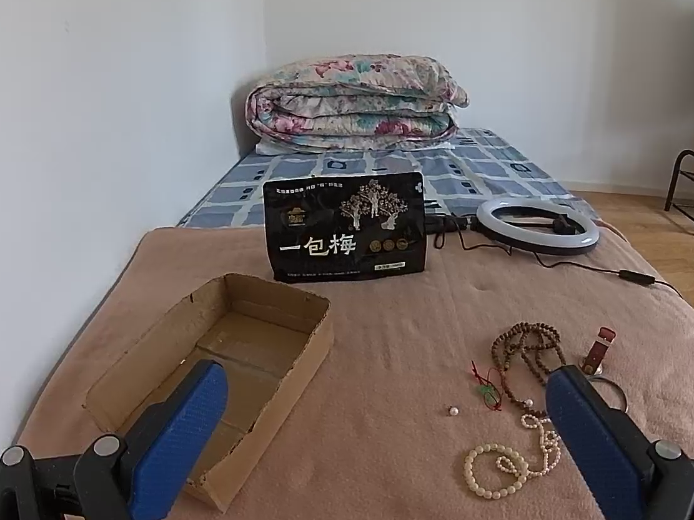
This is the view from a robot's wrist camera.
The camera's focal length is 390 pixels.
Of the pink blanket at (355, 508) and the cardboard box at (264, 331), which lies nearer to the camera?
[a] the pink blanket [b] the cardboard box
[a]
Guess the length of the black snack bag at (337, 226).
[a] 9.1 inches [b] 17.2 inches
[a]
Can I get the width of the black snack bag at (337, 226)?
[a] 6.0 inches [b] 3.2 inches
[a]
